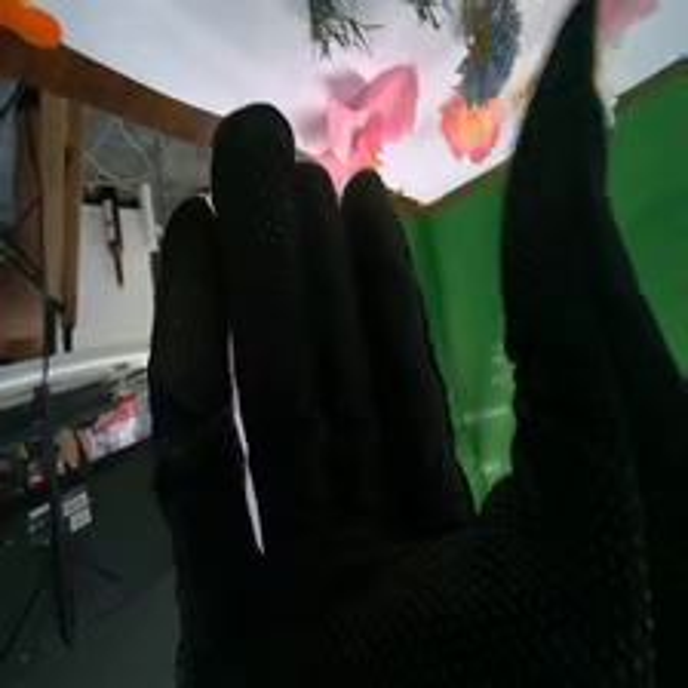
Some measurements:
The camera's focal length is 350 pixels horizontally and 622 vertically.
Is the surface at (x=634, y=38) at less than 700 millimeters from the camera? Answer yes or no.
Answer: yes
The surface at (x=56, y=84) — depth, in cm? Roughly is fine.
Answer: Around 14 centimeters.
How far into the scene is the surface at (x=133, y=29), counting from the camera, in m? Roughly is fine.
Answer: I'd estimate 0.13 meters.
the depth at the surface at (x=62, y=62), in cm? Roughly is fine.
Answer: Somewhere near 13 centimeters.
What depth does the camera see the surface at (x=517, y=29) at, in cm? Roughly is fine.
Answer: 18 centimeters from the camera.
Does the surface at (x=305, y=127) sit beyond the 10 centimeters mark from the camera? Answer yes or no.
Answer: yes
